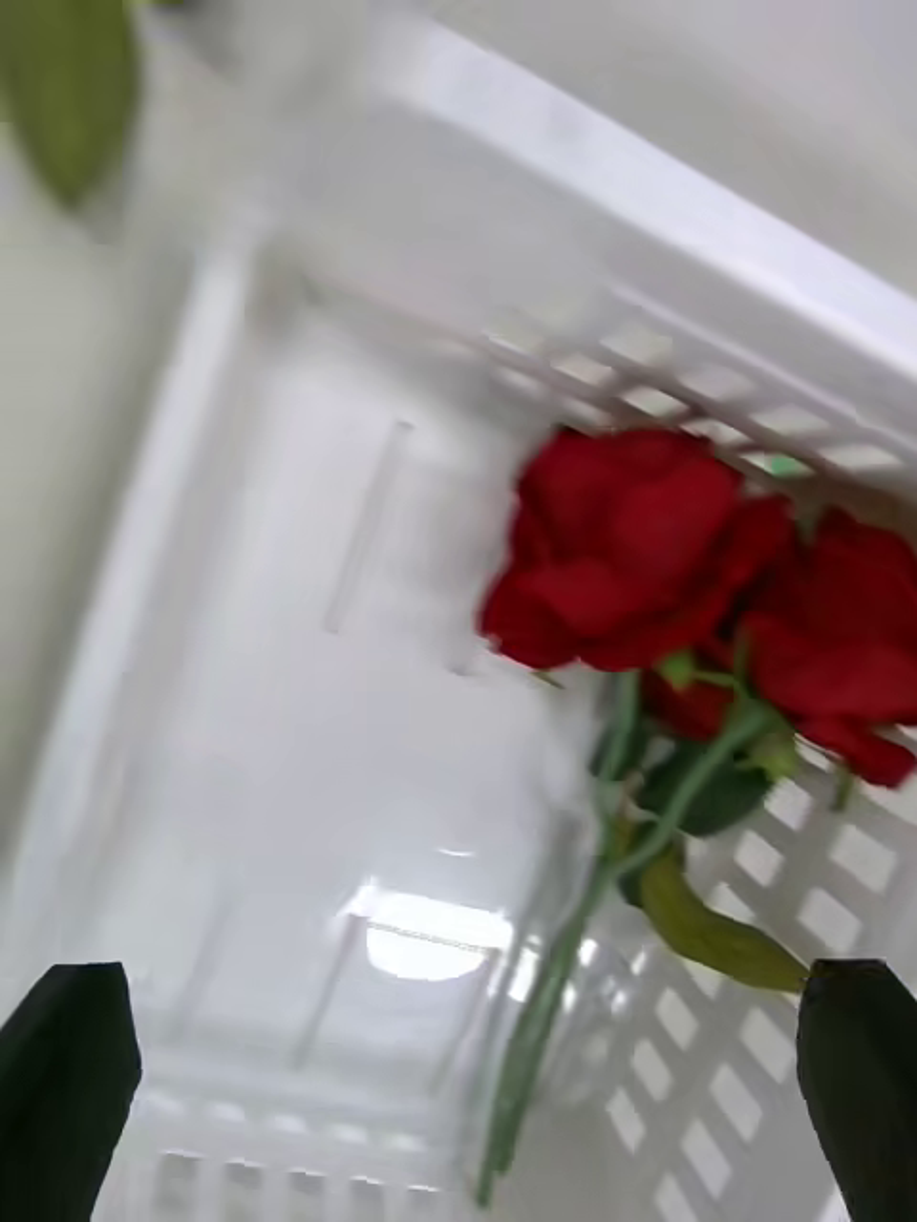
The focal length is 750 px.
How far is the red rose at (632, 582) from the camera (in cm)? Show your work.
Actual span ≈ 7.2 cm
Endpoints: (608, 668), (676, 434)
Apparent span = √((676 − 608)² + (668 − 434)²) = 244 px
Depth = focal length × actual span ÷ apparent span = 750 × 7.2 ÷ 244 = 22.1 cm
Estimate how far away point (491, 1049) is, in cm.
32.4
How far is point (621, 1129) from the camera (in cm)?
32.6
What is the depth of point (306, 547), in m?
0.261
